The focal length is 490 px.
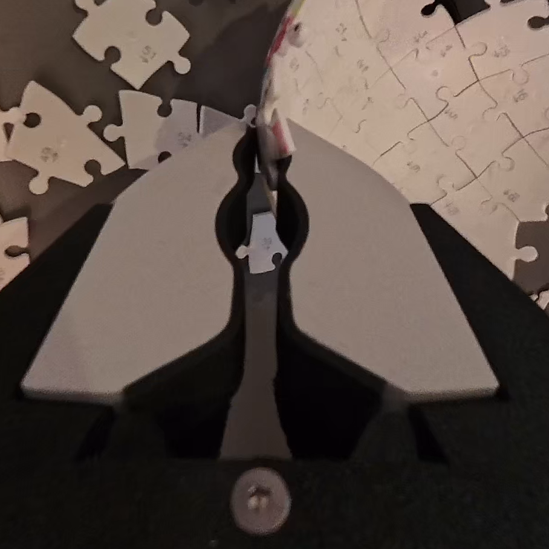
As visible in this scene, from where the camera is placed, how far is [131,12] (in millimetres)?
144

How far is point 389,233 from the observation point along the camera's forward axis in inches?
3.49

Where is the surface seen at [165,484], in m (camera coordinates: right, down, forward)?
(-0.011, 0.020, 0.057)

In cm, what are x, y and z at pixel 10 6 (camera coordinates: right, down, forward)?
(-8.0, -8.1, 13.1)

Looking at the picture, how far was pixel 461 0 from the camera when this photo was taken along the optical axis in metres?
0.195

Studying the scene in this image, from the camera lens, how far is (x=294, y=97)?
154mm

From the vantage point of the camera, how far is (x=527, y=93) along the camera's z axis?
0.169 m

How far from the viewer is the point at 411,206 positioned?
0.094 metres

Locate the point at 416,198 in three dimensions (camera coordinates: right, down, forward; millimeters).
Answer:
(56, -32, 190)

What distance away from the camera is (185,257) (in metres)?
0.084

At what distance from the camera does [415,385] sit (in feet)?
0.226

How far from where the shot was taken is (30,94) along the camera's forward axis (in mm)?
142
